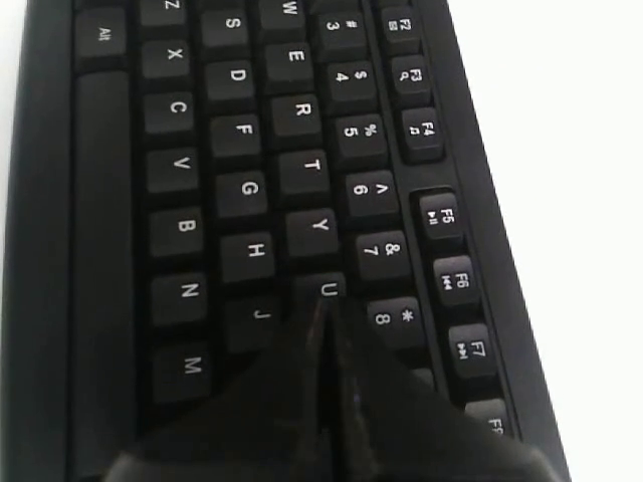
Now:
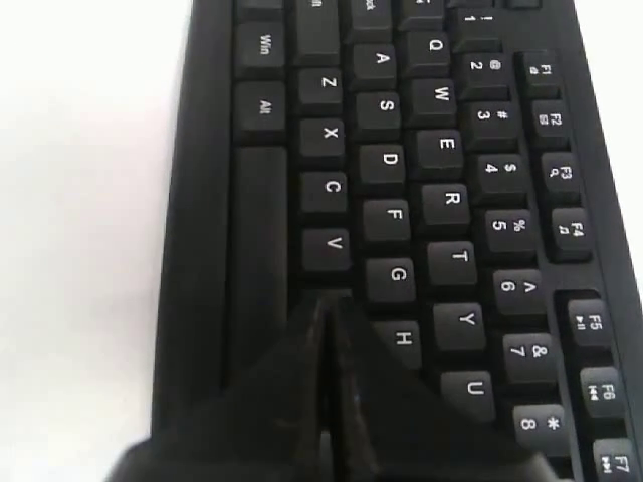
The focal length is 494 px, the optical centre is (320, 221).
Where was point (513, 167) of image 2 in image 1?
[364, 74]
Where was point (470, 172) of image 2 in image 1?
[322, 83]
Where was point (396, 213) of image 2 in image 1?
[245, 128]
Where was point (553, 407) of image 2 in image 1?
[407, 300]
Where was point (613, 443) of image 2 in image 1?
[468, 329]
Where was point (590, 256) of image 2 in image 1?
[443, 155]
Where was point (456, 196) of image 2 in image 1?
[307, 107]
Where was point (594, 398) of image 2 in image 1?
[448, 288]
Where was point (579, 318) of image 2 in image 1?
[431, 213]
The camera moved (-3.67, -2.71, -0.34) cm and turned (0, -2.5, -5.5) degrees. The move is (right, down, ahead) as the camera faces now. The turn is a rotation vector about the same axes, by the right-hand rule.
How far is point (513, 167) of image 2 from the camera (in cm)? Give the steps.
Same point in image 1: (364, 74)
Lens distortion: small
Corrected for the turn = (364, 74) rotated by (0, 2.5, 5.5) degrees = (400, 79)
Shift in x = 400 − 513 = -113 px
Pixels from centre = 400 − 320 = 80 px
Depth = (focal length × move right − pixels from centre × move ahead) / shift = (494 × (-3.67) − 80 × (-0.34)) / (-113) = (-1812.98 − (-27.2)) / (-113) = -1785.78 / (-113) = 15.8 cm
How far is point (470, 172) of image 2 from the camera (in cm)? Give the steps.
Same point in image 1: (322, 83)
Lens distortion: small
Corrected for the turn = (322, 83) rotated by (0, 2.5, 5.5) degrees = (357, 85)
Shift in x = 357 − 470 = -113 px
Pixels from centre = 357 − 320 = 37 px
Depth = (focal length × move right − pixels from centre × move ahead) / shift = (494 × (-3.67) − 37 × (-0.34)) / (-113) = (-1812.98 − (-12.58)) / (-113) = -1800.4 / (-113) = 15.9 cm
